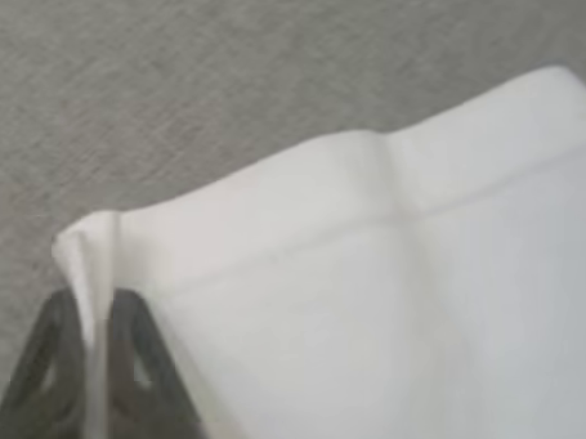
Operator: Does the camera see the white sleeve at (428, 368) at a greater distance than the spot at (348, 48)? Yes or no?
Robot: No.
